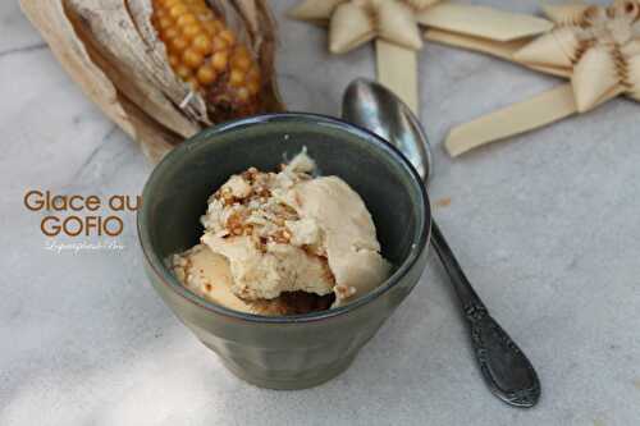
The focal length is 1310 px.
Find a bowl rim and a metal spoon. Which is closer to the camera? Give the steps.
Bowl rim: pixel (302, 317), depth ≈ 39.3 cm
Metal spoon: pixel (480, 323), depth ≈ 45.7 cm
Depths: 39.3 < 45.7
Closer to the camera: bowl rim
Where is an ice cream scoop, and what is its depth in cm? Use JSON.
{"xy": [295, 234], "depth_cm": 42.2}
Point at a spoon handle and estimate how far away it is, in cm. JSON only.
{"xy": [490, 338], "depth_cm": 45.2}
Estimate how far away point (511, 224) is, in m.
0.50
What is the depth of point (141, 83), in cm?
51.0
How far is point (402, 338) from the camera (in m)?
0.46
